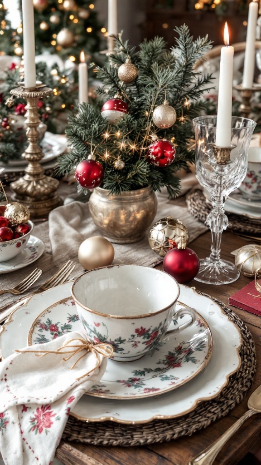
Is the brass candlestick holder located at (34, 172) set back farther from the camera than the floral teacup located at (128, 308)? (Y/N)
Y
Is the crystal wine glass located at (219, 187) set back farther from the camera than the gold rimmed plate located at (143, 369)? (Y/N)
Y
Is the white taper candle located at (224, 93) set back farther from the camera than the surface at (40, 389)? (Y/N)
Y
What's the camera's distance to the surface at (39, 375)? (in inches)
around 30.9 in
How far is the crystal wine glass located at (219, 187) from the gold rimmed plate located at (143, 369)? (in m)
around 0.345 m
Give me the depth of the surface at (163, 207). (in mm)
around 1322 mm
